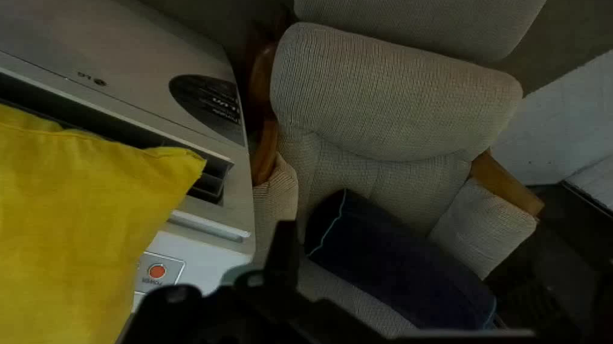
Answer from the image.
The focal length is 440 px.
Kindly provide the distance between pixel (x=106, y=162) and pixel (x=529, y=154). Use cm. approx 164.7 cm
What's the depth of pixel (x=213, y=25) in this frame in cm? Somewhere near 112.3 cm.
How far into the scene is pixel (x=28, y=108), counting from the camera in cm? The camera is 48.2 cm from pixel (x=28, y=108).
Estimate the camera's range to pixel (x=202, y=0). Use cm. I'd say 108.8 cm.
